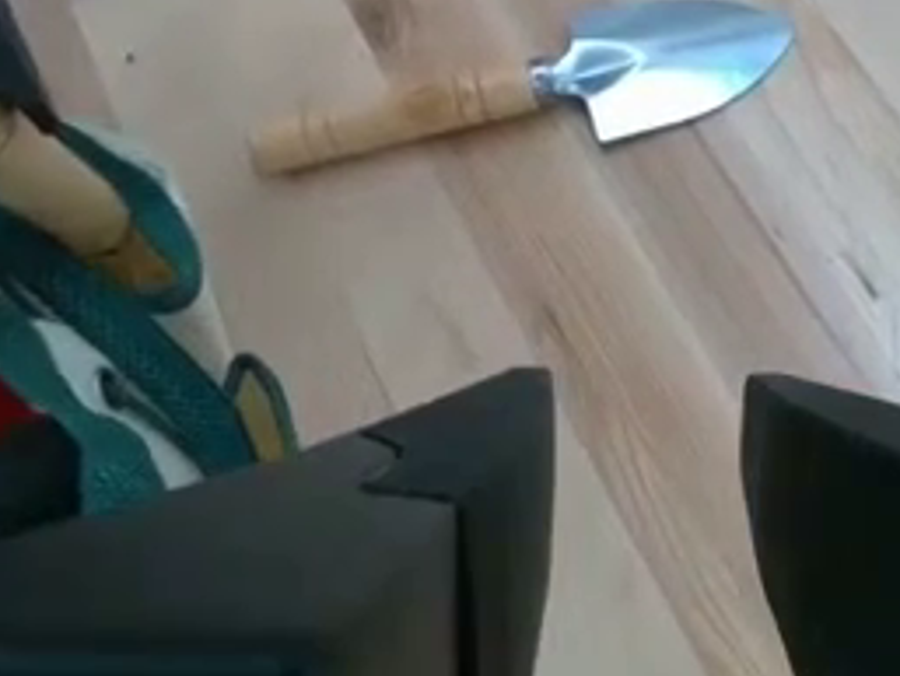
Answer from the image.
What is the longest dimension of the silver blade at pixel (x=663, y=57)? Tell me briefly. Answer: Tip to tip, the silver blade at pixel (x=663, y=57) measures about 7.8 cm.
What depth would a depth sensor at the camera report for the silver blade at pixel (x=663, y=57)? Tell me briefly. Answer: The distance from the camera to the silver blade at pixel (x=663, y=57) is 35.5 cm.
